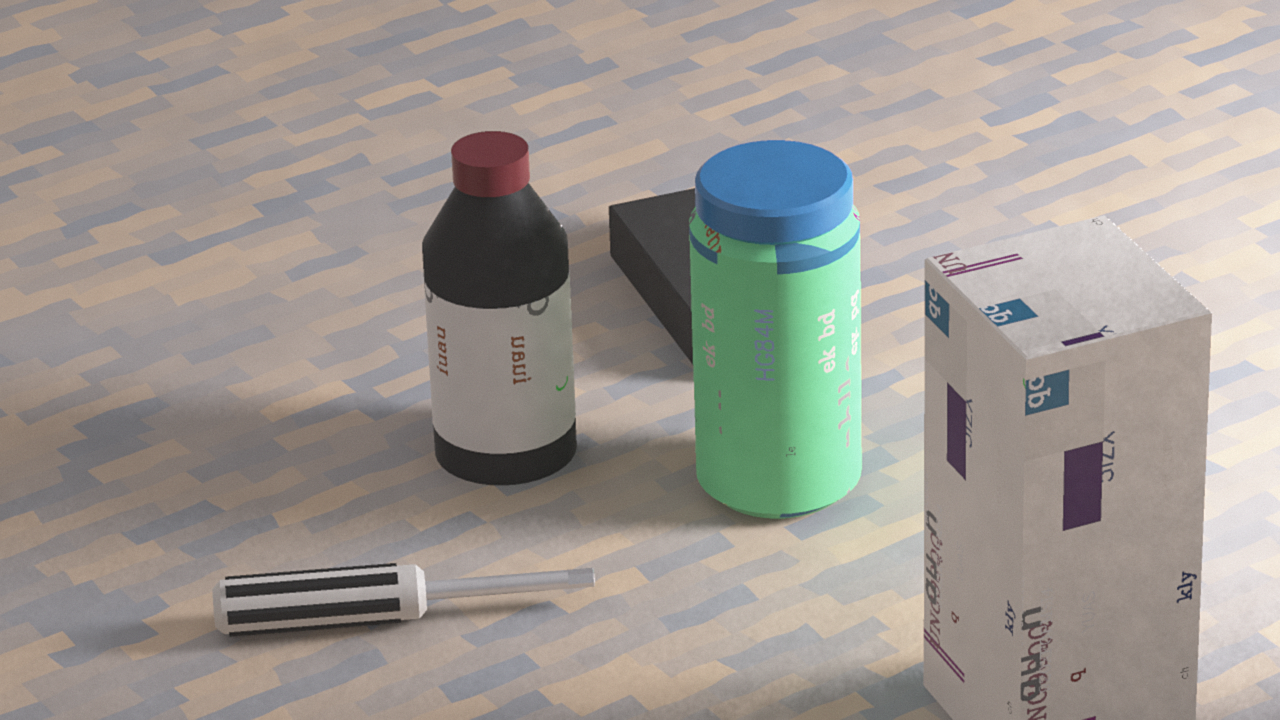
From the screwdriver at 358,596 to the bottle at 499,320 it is 0.13 metres.
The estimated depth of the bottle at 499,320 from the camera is 1.72 metres.
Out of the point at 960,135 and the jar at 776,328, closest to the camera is the jar at 776,328.
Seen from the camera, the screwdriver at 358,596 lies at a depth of 1.67 metres.
